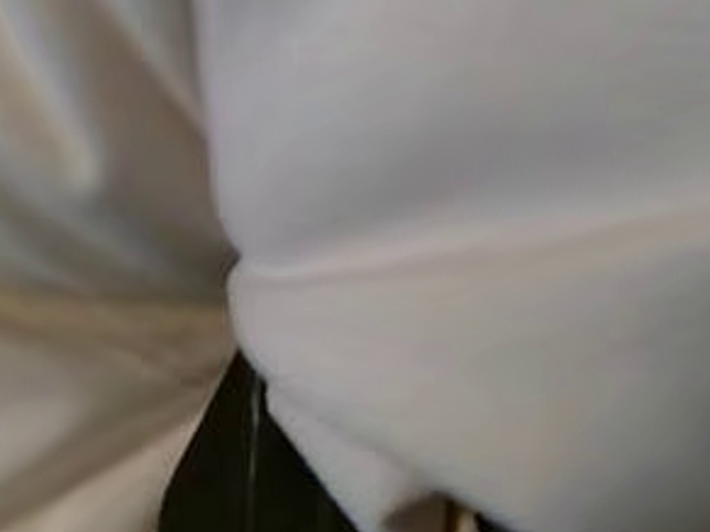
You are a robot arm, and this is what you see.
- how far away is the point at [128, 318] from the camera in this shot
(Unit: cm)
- 9.4 cm from the camera.
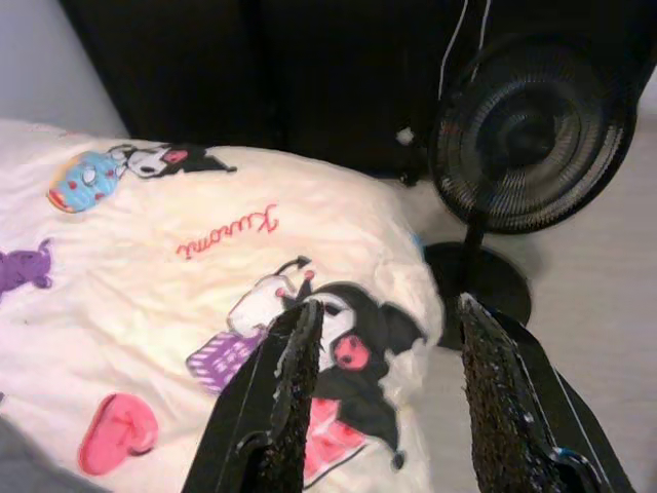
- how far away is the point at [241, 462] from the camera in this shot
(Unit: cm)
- 6.4 cm from the camera.
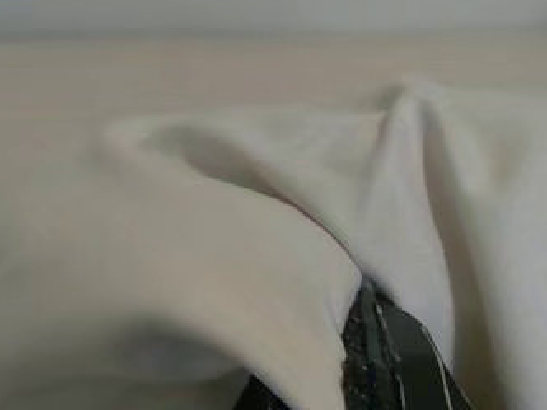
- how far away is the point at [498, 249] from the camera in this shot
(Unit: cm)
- 10.9 cm from the camera.
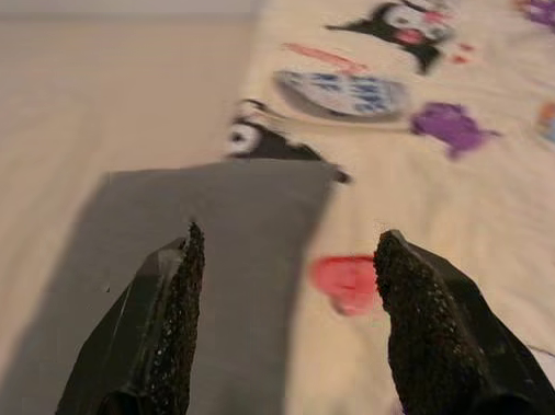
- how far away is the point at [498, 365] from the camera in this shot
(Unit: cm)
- 7.0 cm from the camera.
